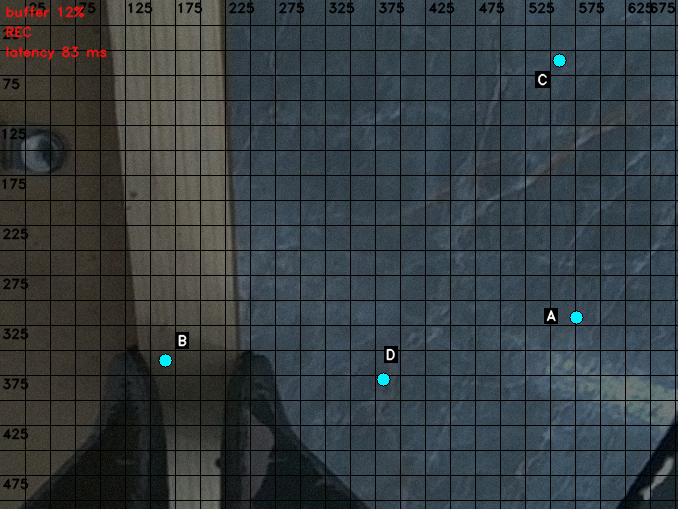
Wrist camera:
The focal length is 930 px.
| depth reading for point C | 23.5 centimeters |
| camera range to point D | 25.6 centimeters |
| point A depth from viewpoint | 26.7 centimeters |
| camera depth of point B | 13.6 centimeters |
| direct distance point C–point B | 14.1 centimeters |
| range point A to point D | 5.6 centimeters |
